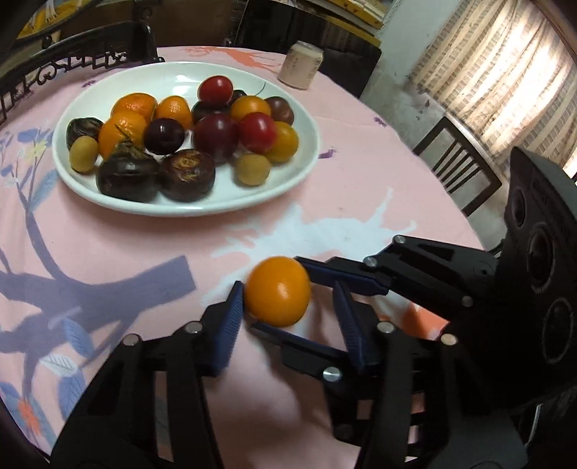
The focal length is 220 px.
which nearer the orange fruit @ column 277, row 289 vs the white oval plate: the orange fruit
